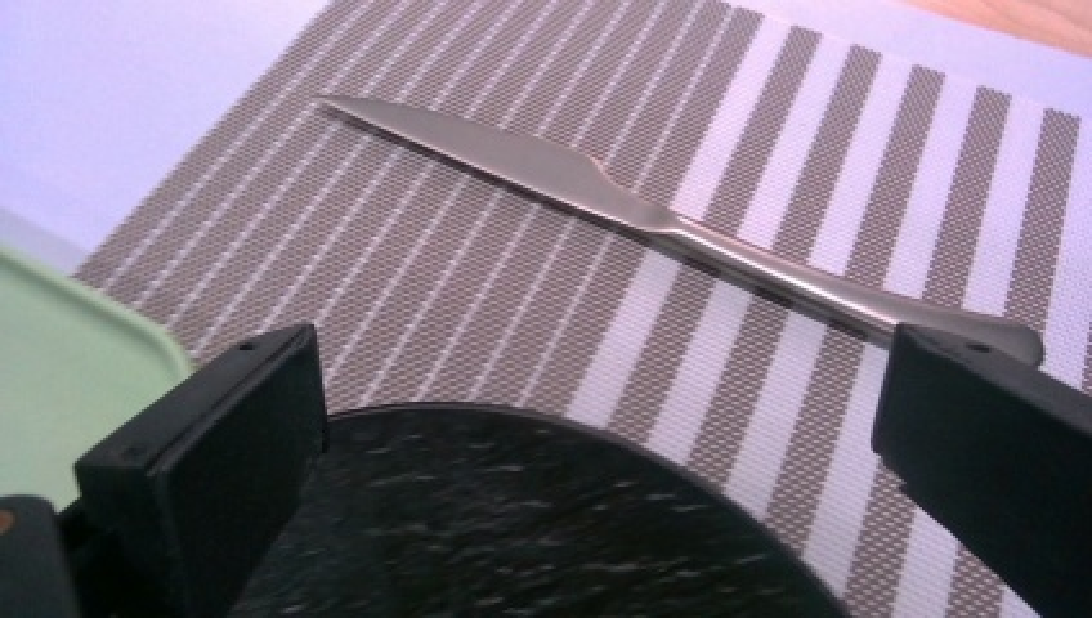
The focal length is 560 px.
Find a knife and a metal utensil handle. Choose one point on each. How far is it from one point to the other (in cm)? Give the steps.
Knife: pixel (521, 160), depth ≈ 18.3 cm
Metal utensil handle: pixel (874, 310), depth ≈ 16.2 cm
Gap in the image plane ≈ 11.4 cm
Depth gap = 18.3 - 16.2 = 2.1 cm
Total distance = √(gap in the image plane² + depth gap²) = √(11.4² + 2.1²) = 11.6 cm
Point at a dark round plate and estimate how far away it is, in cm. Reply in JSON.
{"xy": [482, 511], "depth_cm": 12.4}
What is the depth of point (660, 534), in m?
0.119
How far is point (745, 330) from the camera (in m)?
0.161
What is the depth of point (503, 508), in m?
0.124
